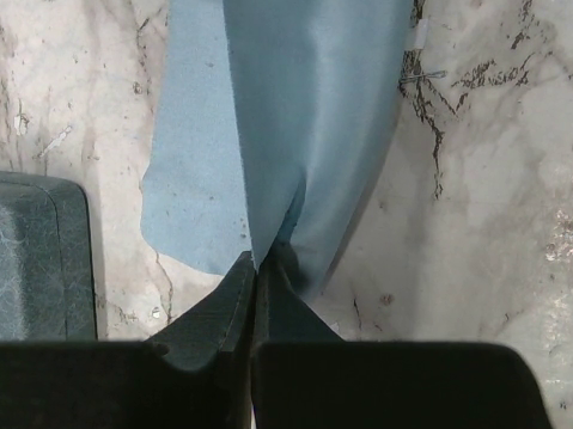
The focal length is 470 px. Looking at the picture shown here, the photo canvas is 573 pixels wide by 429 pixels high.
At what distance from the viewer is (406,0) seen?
119 mm

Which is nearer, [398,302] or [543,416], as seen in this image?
[543,416]

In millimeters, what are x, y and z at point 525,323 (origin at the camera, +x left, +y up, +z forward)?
(-67, -31, 132)

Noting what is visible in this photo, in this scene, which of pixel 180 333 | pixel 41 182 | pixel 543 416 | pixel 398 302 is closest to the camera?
pixel 543 416

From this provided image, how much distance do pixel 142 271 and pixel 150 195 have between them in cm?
3.0

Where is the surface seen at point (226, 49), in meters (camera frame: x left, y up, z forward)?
(0.018, 0.051, 0.142)

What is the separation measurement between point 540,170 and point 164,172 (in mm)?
114

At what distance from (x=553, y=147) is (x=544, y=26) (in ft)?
0.098

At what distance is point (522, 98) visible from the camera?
119 mm

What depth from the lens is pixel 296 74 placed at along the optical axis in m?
0.130

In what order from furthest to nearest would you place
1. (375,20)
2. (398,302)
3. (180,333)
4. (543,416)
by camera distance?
(398,302), (375,20), (180,333), (543,416)

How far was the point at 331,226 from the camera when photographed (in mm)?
136

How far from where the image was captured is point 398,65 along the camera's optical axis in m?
0.124

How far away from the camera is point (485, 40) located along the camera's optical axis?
0.119 meters

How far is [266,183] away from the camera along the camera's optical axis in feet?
0.426

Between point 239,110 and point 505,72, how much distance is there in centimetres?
6.9

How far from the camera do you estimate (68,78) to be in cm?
16.5

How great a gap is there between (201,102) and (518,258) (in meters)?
0.105

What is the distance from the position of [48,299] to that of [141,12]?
0.101 m

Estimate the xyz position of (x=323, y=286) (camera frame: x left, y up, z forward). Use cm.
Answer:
(-1.2, -2.3, 14.9)

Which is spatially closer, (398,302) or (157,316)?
(398,302)

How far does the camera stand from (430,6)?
0.121 metres

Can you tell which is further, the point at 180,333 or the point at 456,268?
the point at 456,268
